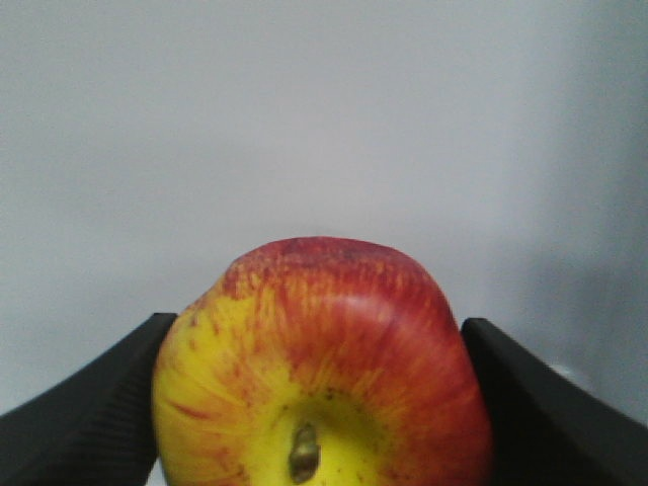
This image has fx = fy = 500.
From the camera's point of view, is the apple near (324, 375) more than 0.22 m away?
No.
